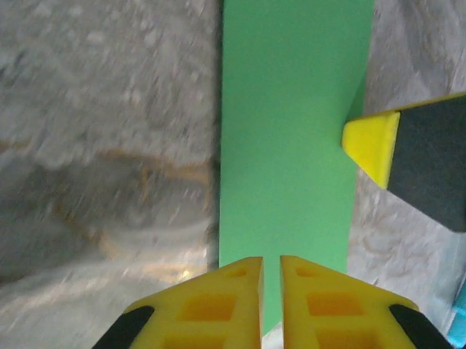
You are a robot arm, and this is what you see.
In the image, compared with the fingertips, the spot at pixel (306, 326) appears lower.
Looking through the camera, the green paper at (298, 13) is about 0.135 m away.
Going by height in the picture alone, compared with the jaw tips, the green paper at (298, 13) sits higher.
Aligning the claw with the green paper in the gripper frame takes 0.012 m to the right and 0.067 m up.
